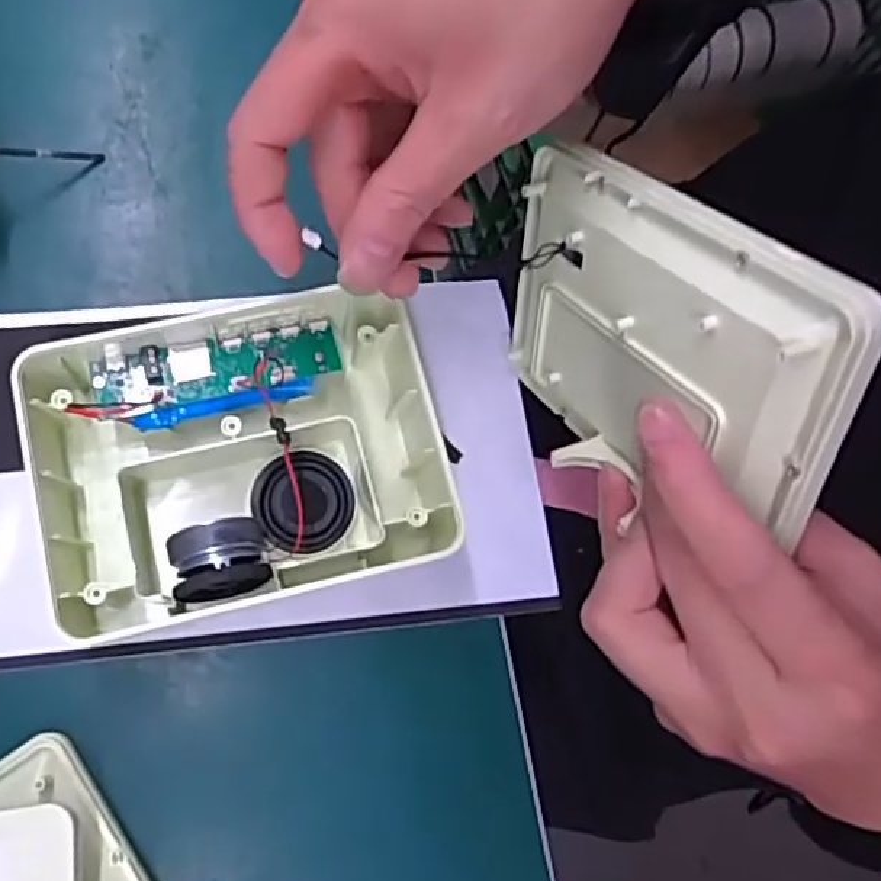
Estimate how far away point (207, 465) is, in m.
0.296
